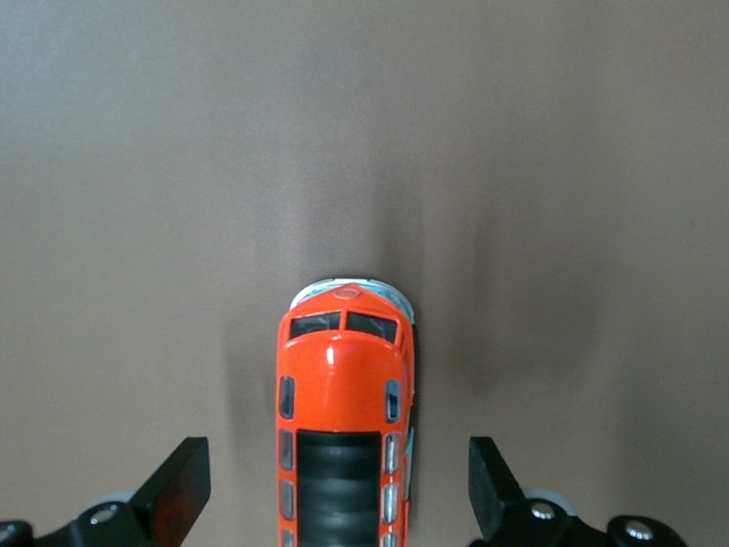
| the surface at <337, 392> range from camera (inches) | 5.4 |
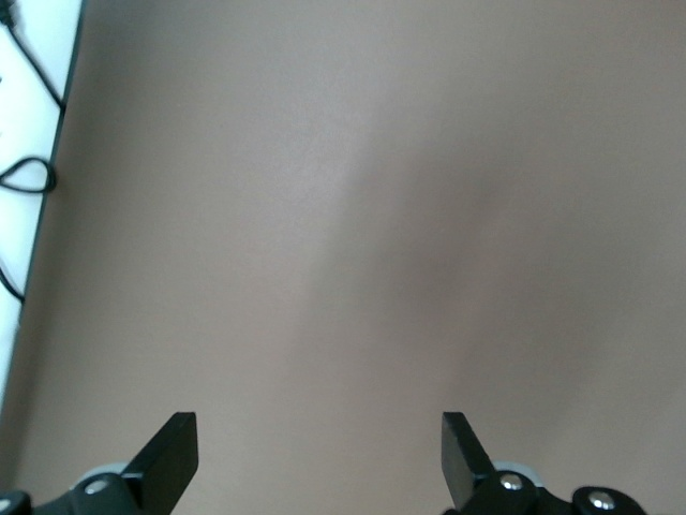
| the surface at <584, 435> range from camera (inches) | 18.3 |
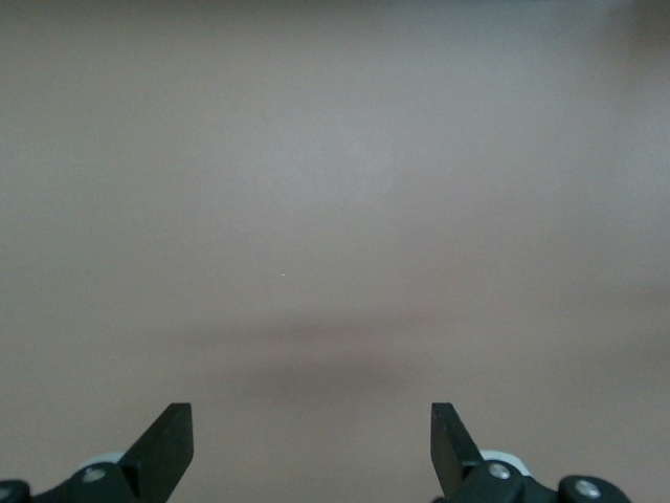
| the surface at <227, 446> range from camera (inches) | 25.1 |
